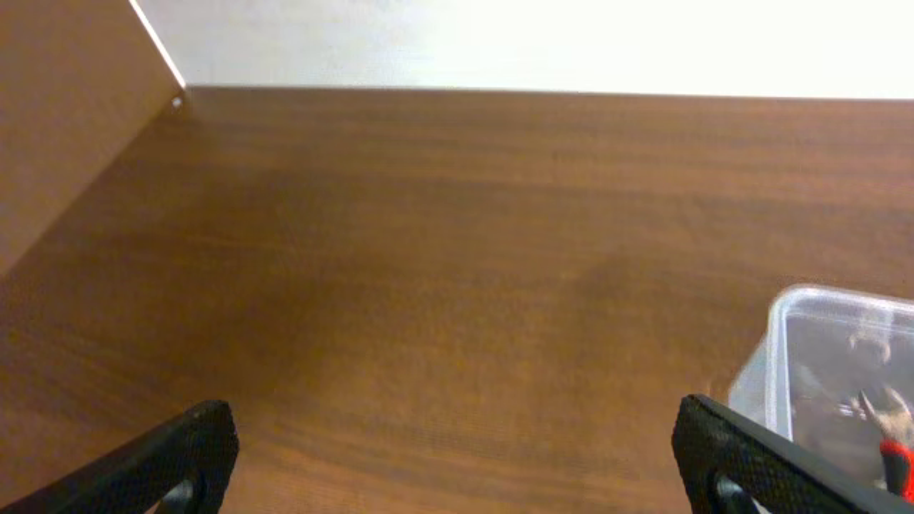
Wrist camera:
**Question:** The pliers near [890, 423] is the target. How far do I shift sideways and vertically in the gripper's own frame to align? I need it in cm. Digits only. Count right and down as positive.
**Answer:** [+21.7, +10.4]

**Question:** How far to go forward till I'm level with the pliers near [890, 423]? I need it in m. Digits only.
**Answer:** 0.100

